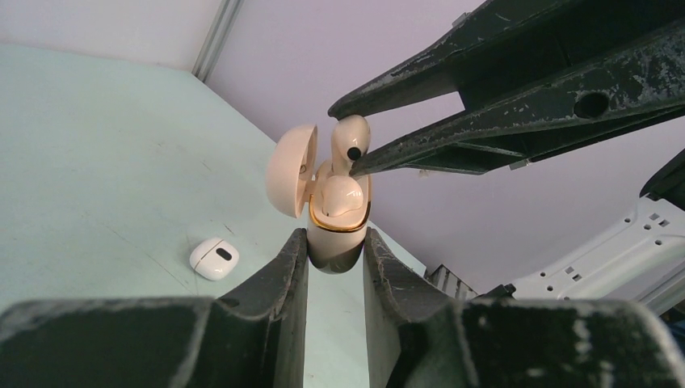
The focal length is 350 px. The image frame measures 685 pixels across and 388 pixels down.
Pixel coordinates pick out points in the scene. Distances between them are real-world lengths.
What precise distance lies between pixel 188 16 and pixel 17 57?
12.92 inches

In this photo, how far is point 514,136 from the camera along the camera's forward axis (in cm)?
14.7

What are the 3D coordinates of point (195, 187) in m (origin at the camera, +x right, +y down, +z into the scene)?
(-0.211, -0.010, 0.487)

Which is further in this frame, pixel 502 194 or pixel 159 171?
pixel 502 194

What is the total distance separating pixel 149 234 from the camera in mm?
379

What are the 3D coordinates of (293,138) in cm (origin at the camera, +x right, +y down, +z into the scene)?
(-1.9, -2.1, 12.9)

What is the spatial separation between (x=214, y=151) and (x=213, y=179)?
86mm

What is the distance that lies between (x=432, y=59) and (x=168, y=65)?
31.85 inches

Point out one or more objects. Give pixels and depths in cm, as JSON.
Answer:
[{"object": "open lid", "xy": [291, 170], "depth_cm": 11.8}, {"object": "case", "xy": [333, 252], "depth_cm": 12.5}, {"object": "tan earbud", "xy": [350, 141], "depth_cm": 12.5}, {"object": "bench", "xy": [97, 162], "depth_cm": 41.9}]

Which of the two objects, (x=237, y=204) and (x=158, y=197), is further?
(x=237, y=204)

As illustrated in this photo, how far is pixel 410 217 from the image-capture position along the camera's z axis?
0.750m

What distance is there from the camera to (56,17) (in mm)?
537

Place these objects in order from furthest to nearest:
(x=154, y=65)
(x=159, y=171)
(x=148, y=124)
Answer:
(x=154, y=65), (x=148, y=124), (x=159, y=171)

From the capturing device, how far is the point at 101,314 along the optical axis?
33 mm

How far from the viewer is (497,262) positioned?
2.320 ft

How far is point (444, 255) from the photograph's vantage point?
742 millimetres

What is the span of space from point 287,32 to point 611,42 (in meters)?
0.747

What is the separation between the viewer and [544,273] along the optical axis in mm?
395
